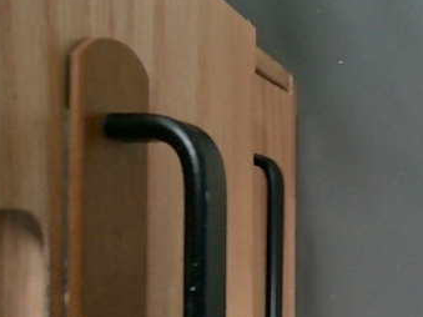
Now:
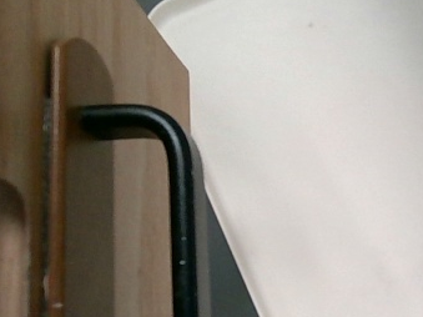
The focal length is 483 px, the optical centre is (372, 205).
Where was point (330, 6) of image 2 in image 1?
out of view
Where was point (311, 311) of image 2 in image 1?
out of view
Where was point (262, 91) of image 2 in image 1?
out of view
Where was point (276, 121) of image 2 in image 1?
out of view
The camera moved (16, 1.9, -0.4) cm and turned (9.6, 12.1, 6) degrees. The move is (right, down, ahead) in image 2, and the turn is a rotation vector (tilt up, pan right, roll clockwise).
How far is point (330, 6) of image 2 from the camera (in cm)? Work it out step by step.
Same point in image 1: out of view, so can't triangulate
Depth ≈ 43.1 cm
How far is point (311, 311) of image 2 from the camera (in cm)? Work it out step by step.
Same point in image 1: out of view, so can't triangulate
Depth ≈ 39.1 cm
